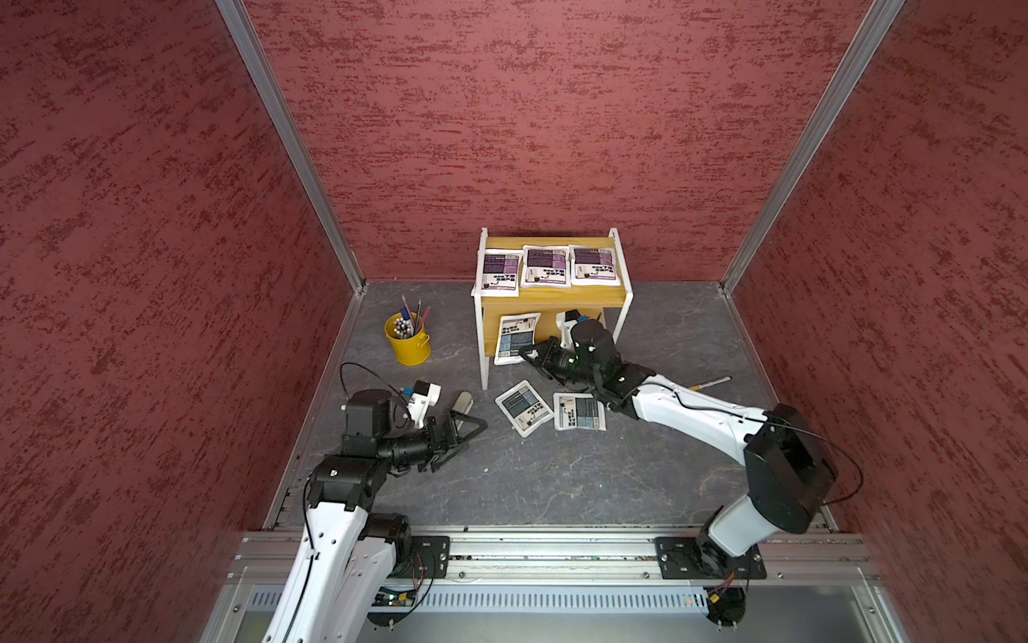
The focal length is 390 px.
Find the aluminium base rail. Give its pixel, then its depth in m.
(477, 559), 0.766 m
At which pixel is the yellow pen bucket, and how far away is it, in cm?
(415, 350), 99.7 cm
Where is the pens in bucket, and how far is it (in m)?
(403, 326), 0.903 m
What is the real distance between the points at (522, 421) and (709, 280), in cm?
77.3
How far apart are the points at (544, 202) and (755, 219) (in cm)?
59.3
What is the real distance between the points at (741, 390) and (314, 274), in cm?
116.3
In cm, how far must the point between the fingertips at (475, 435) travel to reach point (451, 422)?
9.4
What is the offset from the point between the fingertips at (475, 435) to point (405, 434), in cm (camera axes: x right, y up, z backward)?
-10.4, 2.3, 7.5
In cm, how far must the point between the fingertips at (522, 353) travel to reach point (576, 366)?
14.9
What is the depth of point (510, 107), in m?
0.85
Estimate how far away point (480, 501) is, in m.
0.82
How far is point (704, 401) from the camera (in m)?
0.54
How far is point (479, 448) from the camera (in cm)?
89.5
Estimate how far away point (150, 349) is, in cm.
57.7
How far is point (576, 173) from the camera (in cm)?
97.8
